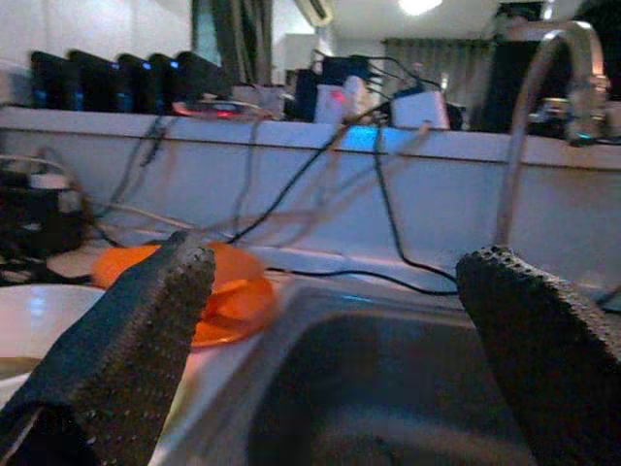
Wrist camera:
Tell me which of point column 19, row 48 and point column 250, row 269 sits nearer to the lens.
Point column 250, row 269

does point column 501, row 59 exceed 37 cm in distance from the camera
Yes

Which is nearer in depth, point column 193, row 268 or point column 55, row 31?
Point column 193, row 268

